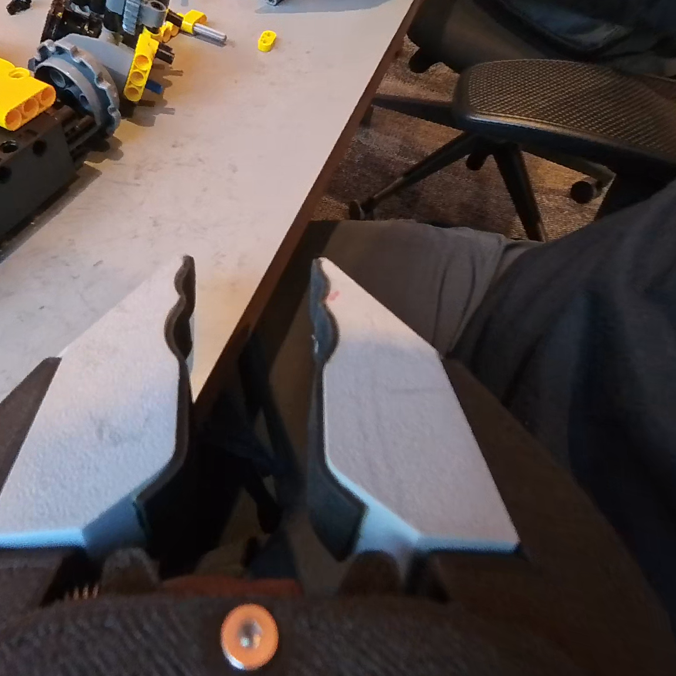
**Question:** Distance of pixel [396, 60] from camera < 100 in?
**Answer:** Yes.

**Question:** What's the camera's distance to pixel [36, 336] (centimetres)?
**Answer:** Depth: 13.8 cm.

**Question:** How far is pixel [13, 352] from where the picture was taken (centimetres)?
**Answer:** Maybe 13.4 cm.

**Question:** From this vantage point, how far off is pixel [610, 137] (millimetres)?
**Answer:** I'd say 331 mm.

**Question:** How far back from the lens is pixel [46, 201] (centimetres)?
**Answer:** Depth: 16.5 cm.

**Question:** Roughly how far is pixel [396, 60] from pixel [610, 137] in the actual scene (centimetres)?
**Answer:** 142.2 cm or so.

